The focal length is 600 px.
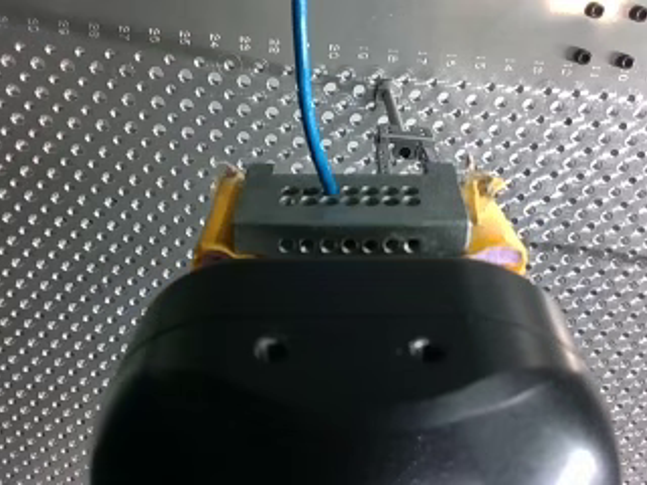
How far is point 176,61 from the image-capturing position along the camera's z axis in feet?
1.365

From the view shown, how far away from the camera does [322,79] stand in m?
0.421

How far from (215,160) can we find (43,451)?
0.359m

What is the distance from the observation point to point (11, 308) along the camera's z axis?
51.5cm

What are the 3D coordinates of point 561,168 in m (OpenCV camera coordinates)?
(0.177, -0.055, 0.450)

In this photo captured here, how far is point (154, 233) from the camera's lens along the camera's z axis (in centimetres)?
47.9

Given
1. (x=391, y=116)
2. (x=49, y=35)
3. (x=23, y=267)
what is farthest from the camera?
(x=23, y=267)

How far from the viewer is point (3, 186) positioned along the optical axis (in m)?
0.461

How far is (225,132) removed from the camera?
439 mm

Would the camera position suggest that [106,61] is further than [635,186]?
No

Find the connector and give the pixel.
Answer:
(348,219)

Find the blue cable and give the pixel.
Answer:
(308,91)

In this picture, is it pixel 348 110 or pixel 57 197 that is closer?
pixel 348 110

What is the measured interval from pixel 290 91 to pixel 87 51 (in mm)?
138

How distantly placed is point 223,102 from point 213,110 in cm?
1.1

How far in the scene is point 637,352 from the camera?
0.532 meters

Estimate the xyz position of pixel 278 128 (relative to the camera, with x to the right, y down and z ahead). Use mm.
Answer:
(-33, -82, 437)

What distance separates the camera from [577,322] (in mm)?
516
